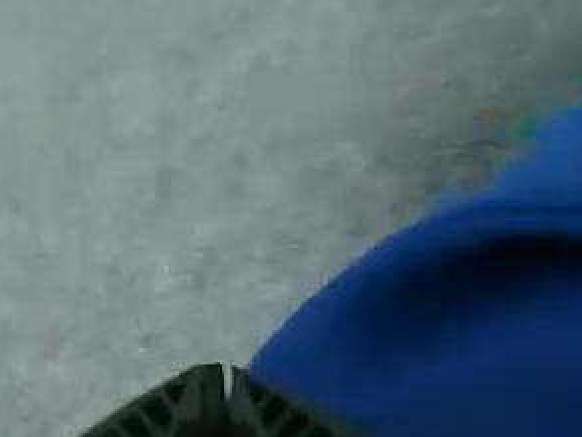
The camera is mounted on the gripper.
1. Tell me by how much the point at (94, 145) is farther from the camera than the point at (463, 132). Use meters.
Behind the point at (463, 132), at a greater camera distance, sits the point at (94, 145), by 0.055 m.
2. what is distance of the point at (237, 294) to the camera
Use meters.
Measured from the camera, the point at (237, 294) is 0.329 m away.
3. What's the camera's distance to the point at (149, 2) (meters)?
The point at (149, 2) sits 0.387 m from the camera.
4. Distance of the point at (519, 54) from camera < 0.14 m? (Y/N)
N
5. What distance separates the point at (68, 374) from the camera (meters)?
The point at (68, 374) appears at a camera distance of 0.343 m.
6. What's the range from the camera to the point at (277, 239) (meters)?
As far as I can tell, the point at (277, 239) is 0.331 m from the camera.
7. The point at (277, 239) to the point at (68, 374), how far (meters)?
The straight-line distance between the point at (277, 239) and the point at (68, 374) is 0.097 m.
